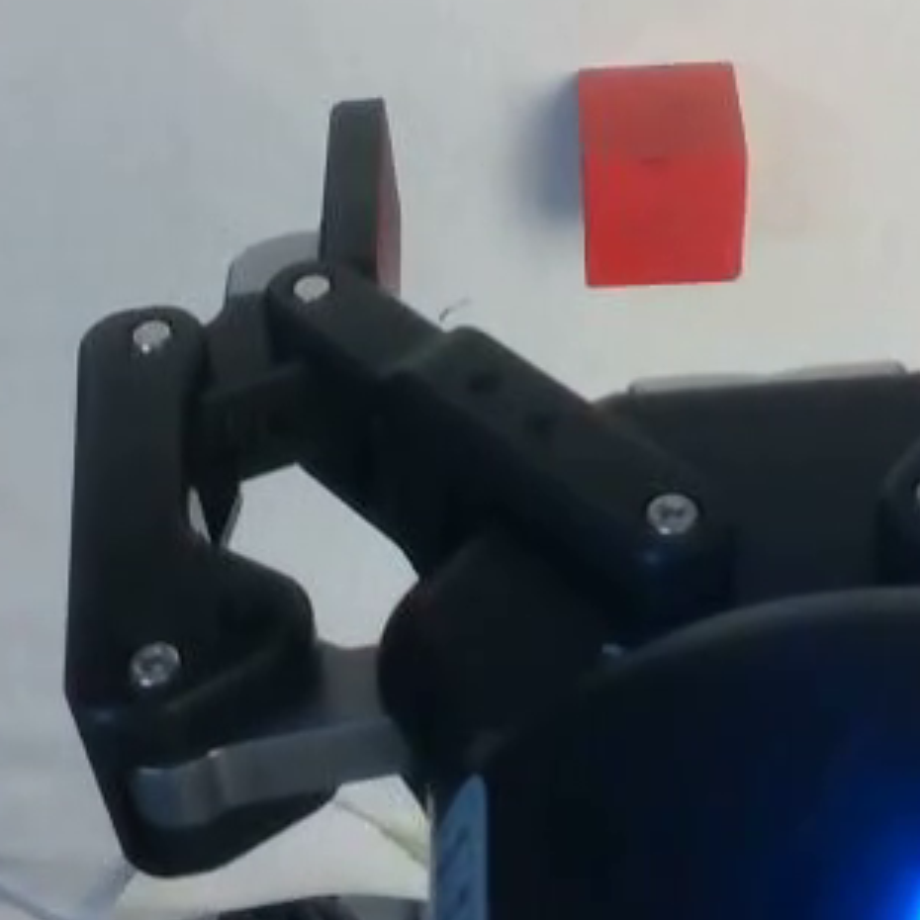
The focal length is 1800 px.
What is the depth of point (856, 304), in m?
0.632
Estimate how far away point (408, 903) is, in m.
0.885
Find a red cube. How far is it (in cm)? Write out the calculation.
Position in the image: (666, 140)
Edge pixels: (658, 65), (669, 282)
Apparent span = √((669 - 658)² + (282 - 65)²) = 217 px
True span ≈ 6.8 cm
Distance from the camera = focal length × true span / apparent span = 1800 × 6.8 / 217 = 56.4 cm
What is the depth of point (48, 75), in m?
0.576
